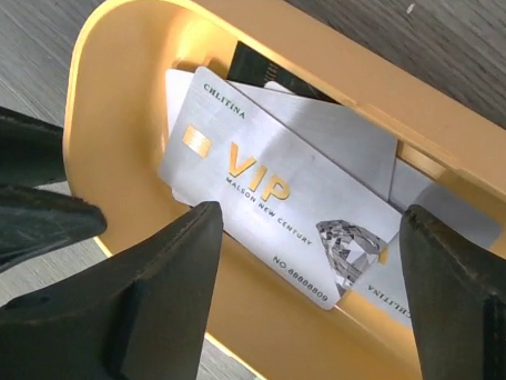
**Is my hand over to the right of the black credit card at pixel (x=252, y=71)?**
Yes.

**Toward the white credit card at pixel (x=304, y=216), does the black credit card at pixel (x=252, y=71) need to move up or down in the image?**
Down.

